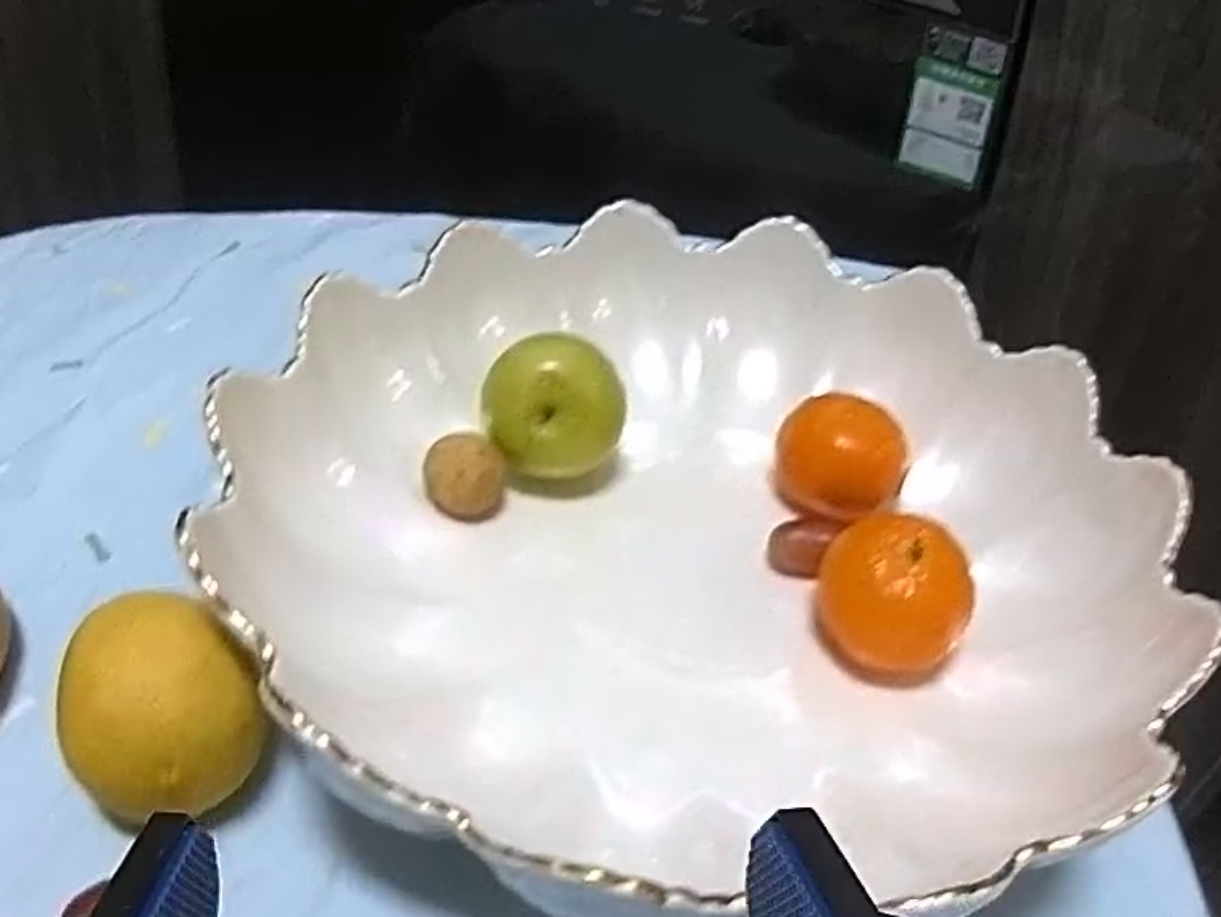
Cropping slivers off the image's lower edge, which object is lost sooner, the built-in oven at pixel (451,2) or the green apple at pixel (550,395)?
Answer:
The green apple.
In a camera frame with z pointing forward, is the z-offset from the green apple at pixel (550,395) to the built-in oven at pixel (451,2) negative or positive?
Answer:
Positive.
